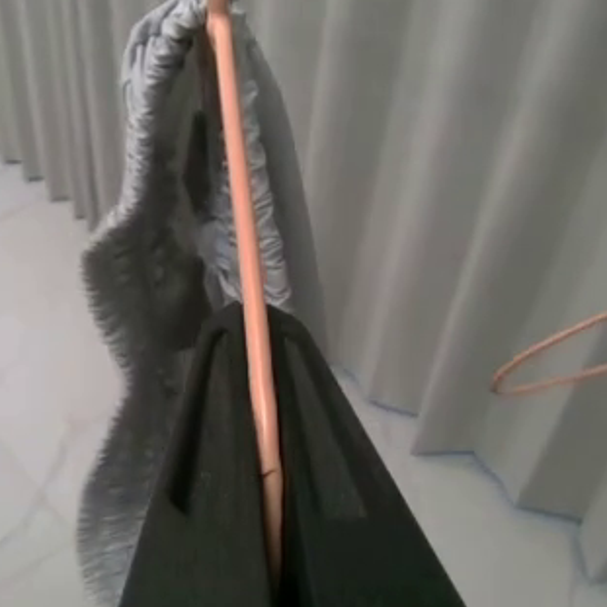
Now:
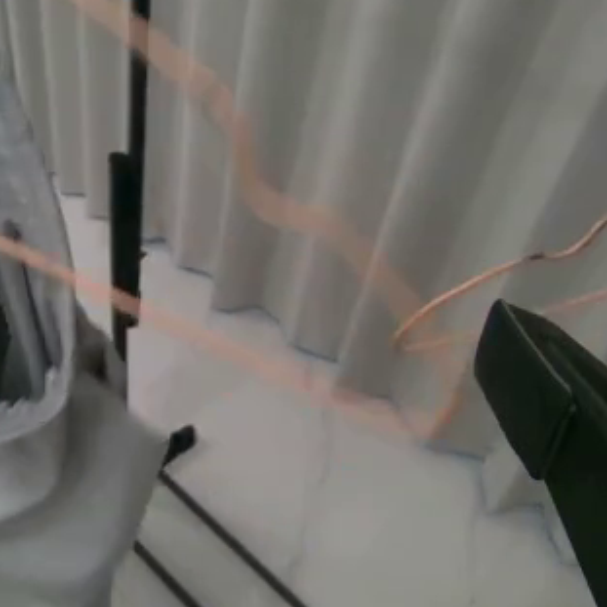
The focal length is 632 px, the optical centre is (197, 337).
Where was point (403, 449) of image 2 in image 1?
[491, 510]
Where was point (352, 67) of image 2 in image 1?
[426, 121]
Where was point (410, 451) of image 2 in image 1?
[500, 512]
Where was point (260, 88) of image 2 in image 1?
[332, 145]
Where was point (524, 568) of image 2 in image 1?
out of view
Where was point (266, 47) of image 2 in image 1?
[338, 106]
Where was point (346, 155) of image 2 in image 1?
[422, 207]
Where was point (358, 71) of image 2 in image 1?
[432, 124]
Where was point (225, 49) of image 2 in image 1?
[297, 109]
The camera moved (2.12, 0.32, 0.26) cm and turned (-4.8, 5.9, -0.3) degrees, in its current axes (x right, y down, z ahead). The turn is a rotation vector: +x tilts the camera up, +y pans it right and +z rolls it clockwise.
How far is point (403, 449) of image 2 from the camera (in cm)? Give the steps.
In image 1: (491, 510)
Lens distortion: small
Without the rotation = (491, 510) rotated by (4.8, -5.9, 0.3) degrees = (410, 450)
Parallax in x = 410 − 403 = 7 px, too small to triangulate
Depth ≈ 143.1 cm
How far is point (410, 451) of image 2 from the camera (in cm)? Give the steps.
In image 1: (500, 512)
Lens distortion: small
Without the rotation = (500, 512) rotated by (4.8, -5.9, 0.3) degrees = (418, 451)
Parallax in x = 418 − 410 = 8 px, too small to triangulate
Depth ≈ 142.7 cm
